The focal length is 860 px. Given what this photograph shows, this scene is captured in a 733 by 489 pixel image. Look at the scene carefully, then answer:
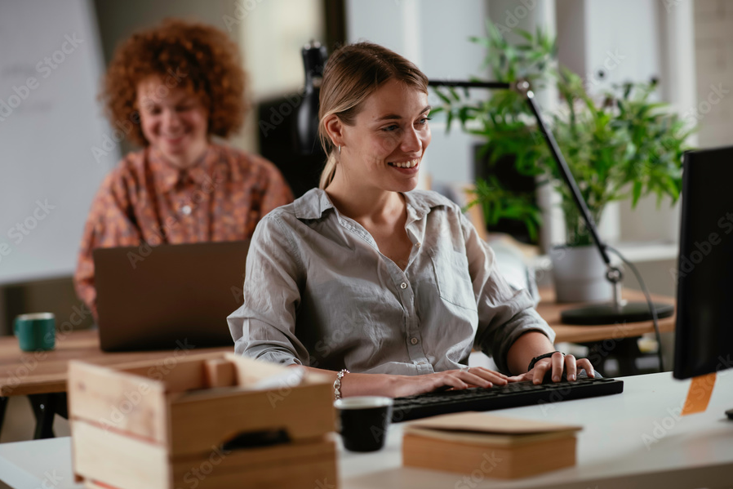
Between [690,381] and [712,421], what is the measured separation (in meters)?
0.21

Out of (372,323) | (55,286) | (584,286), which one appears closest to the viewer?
(372,323)

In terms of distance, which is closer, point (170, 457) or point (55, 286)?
point (170, 457)

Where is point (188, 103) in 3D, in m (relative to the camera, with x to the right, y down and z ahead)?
(-0.61, -0.49, 2.98)

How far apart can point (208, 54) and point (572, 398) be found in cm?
224

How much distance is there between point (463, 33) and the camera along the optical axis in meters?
3.99

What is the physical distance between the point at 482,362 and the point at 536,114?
0.69 m

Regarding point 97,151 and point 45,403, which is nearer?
point 45,403

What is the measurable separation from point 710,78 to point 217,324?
2.80 meters

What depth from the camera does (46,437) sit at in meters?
1.95

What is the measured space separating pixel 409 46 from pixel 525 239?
1031 millimetres

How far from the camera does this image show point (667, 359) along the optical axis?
2.79 m

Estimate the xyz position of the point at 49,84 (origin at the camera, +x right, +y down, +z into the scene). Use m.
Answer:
(-1.17, -0.59, 3.17)

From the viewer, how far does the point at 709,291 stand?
1.15m

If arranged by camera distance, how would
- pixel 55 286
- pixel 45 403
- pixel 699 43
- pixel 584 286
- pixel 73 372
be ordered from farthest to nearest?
pixel 699 43 > pixel 55 286 > pixel 584 286 > pixel 45 403 > pixel 73 372

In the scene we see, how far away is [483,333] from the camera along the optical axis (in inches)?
71.8

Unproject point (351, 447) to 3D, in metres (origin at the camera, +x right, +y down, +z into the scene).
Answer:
(-0.02, 0.26, 1.10)

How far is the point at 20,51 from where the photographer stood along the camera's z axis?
311 centimetres

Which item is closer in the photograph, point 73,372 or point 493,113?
point 73,372

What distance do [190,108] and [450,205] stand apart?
1.42 metres

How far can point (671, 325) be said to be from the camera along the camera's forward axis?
235cm

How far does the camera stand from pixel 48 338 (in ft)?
7.17

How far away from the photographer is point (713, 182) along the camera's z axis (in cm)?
113
